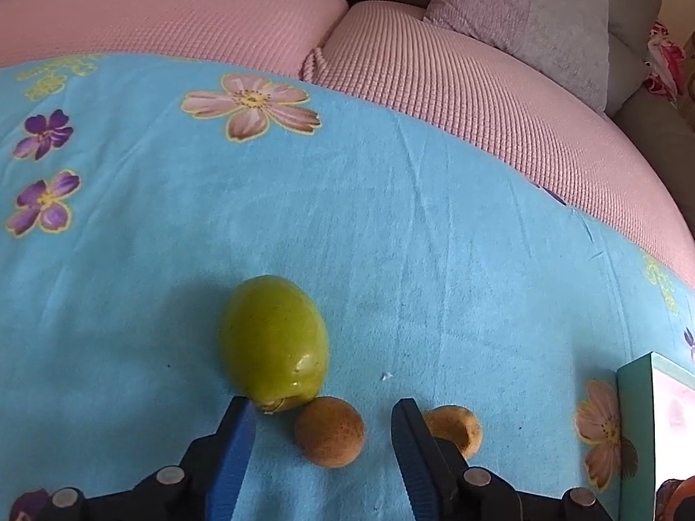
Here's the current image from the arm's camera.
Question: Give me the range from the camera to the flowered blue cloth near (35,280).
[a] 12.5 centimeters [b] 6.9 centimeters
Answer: a

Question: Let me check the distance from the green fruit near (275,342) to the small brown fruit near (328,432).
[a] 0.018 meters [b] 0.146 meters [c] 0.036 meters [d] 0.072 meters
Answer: c

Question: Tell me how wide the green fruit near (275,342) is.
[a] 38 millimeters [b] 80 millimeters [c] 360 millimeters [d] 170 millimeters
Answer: a

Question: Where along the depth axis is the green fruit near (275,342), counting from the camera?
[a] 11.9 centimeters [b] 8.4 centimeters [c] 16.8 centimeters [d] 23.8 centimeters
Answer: a

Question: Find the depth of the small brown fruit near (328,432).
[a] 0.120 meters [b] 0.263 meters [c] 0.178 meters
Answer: a

